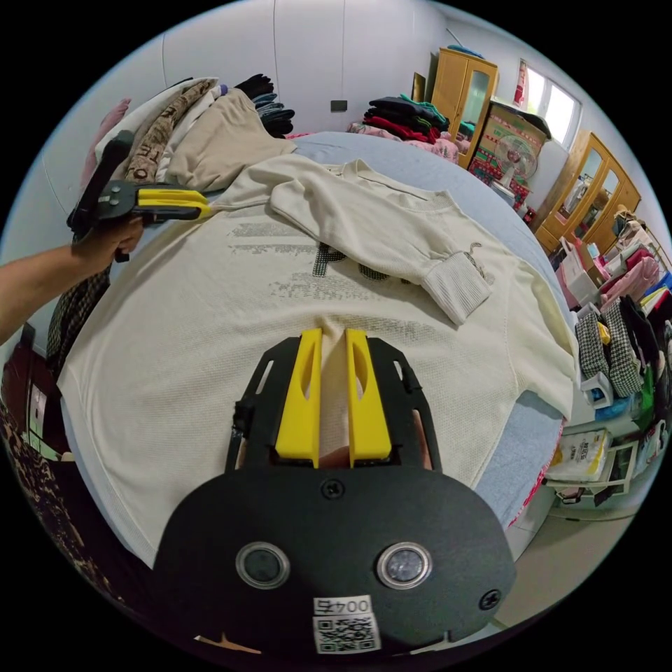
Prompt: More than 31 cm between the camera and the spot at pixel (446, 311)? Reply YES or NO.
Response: NO

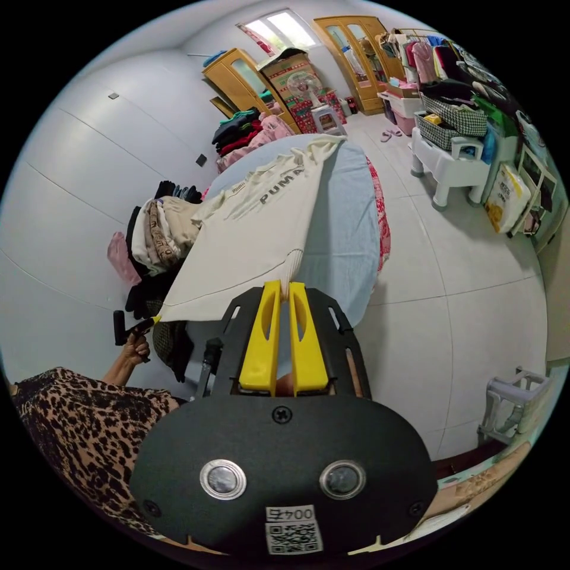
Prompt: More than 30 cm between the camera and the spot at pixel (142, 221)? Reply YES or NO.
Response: YES

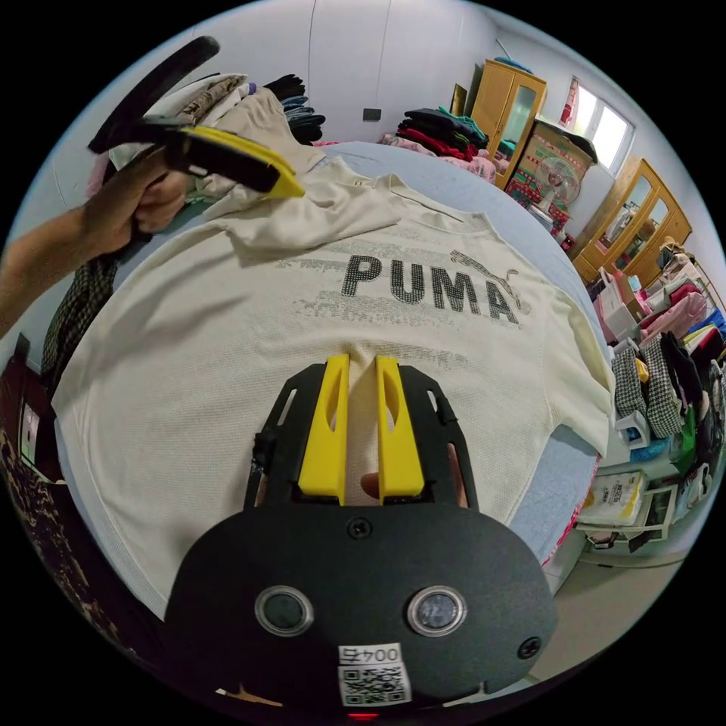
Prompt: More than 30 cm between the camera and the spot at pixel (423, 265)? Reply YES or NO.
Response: NO

